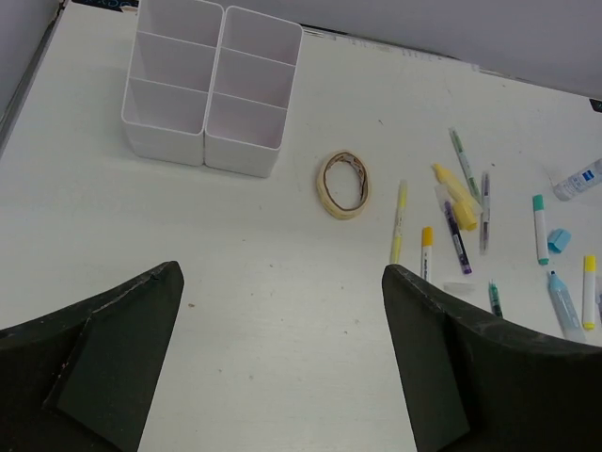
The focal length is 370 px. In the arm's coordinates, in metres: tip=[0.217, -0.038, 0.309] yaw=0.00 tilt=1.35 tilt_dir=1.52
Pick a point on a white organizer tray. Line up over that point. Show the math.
White organizer tray: at (172, 63)
Spot straight below the gripper: (225, 359)
Error right in the image: about -0.103 m
Error up in the image: about 0.336 m
Image right, in the arm's axes = (cos(yaw), sin(yaw)) = (cos(0.00), sin(0.00)) = (1.000, 0.000)
Image up, in the arm's axes = (-sin(yaw), cos(yaw)) = (0.000, 1.000)
Move = error right * image right + error up * image up = -0.103 * (1.000, 0.000) + 0.336 * (0.000, 1.000) = (-0.103, 0.336) m
New position = tip + move = (0.217, -0.038) + (-0.103, 0.336) = (0.114, 0.298) m
Distance to move = sqrt((-0.103)^2 + 0.336^2) = 0.351 m
Lined up before the move (within 0.02 m)? 0.351 >= 0.02, so no
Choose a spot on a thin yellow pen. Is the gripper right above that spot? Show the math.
Thin yellow pen: at (400, 217)
Spot straight below the gripper: (225, 359)
Error right in the image: about 0.229 m
Error up in the image: about 0.202 m
Image right, in the arm's axes = (cos(yaw), sin(yaw)) = (cos(0.00), sin(0.00)) = (1.000, 0.000)
Image up, in the arm's axes = (-sin(yaw), cos(yaw)) = (0.000, 1.000)
Move = error right * image right + error up * image up = 0.229 * (1.000, 0.000) + 0.202 * (0.000, 1.000) = (0.229, 0.202) m
New position = tip + move = (0.217, -0.038) + (0.229, 0.202) = (0.446, 0.164) m
Distance to move = sqrt(0.229^2 + 0.202^2) = 0.305 m
Lined up (within 0.02 m)? 0.305 >= 0.02, so no
